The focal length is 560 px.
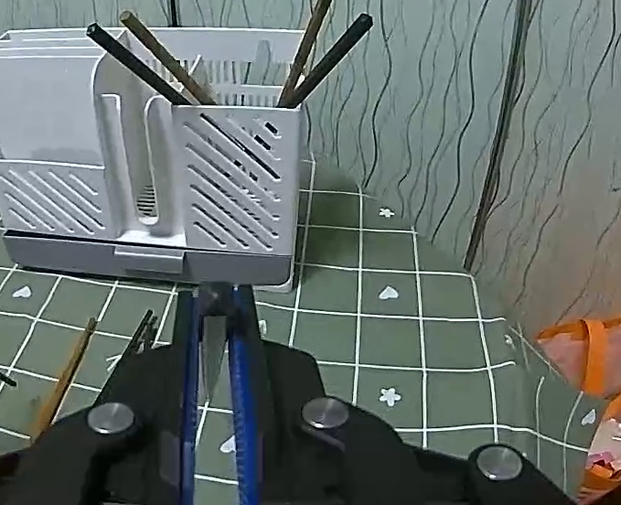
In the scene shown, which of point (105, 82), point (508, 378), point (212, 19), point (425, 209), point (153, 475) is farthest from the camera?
point (425, 209)

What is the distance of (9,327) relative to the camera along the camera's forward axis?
389 millimetres

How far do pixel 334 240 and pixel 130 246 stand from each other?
0.178m

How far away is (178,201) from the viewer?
0.394 metres

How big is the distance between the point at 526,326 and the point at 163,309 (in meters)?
0.617

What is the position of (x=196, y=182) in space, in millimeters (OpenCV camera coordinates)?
(-77, -47, 374)

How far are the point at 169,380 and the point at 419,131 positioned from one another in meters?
0.655

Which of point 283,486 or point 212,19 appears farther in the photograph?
point 212,19

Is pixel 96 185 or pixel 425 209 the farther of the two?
pixel 425 209

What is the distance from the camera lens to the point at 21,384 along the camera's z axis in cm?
35.3

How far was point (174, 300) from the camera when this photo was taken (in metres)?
0.427

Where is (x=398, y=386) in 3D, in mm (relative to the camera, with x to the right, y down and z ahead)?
(63, 94, 384)

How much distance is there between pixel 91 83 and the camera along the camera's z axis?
329mm

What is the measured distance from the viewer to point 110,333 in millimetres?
398

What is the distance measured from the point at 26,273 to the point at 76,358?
0.110 meters

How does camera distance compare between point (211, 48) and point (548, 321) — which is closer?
point (211, 48)

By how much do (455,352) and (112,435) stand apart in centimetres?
36.1

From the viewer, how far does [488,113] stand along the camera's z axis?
25.87 inches

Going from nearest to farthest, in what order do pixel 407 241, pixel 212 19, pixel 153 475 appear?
pixel 153 475, pixel 407 241, pixel 212 19

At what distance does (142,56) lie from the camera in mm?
390

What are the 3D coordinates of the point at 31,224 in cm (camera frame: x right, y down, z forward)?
(-22.0, -1.8, 40.8)

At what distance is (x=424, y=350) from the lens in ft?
1.339

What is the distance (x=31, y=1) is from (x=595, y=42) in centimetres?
80.7
